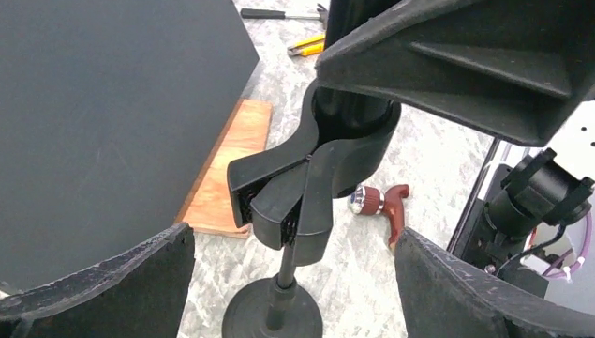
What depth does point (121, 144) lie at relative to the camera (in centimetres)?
40.2

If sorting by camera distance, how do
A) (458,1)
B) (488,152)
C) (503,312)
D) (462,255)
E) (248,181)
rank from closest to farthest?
(503,312)
(458,1)
(248,181)
(462,255)
(488,152)

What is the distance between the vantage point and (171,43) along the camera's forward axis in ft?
1.530

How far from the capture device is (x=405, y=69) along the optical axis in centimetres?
13.0

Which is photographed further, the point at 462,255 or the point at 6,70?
the point at 462,255

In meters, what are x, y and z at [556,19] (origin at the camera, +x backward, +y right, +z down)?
(-0.107, 0.069, -0.040)

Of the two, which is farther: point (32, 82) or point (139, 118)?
point (139, 118)

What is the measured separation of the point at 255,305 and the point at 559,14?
401 mm

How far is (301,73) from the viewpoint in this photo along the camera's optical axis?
0.683 meters

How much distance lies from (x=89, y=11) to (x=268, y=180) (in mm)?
300

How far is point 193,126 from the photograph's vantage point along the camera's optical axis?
503 mm

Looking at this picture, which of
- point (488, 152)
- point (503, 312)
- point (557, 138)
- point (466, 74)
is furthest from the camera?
point (488, 152)

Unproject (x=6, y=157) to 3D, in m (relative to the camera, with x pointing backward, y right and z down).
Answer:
(-0.306, -0.217, -0.008)

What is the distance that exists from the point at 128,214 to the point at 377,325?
297mm

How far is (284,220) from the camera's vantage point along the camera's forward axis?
0.166 m

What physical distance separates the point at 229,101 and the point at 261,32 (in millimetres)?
220

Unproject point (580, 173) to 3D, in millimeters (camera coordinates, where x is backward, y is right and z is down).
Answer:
(-412, 298, 4)

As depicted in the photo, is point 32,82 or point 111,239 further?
point 111,239

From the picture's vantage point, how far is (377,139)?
18.6 cm

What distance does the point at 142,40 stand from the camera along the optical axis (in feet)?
1.405

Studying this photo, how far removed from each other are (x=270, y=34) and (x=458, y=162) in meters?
0.393

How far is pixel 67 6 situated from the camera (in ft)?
1.153

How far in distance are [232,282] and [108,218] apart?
156 millimetres
